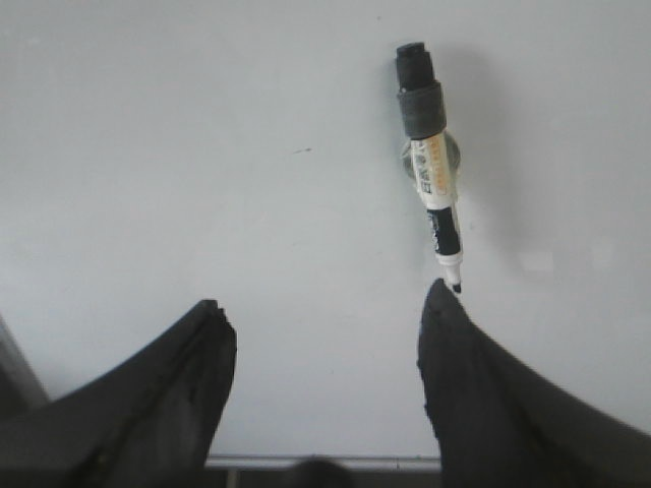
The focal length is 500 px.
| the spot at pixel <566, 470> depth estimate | 6.1 cm. |
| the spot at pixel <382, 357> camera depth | 35.0 cm. |
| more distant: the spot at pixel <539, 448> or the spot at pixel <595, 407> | The spot at pixel <595, 407>. |
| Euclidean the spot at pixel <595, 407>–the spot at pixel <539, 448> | 35.4 cm. |
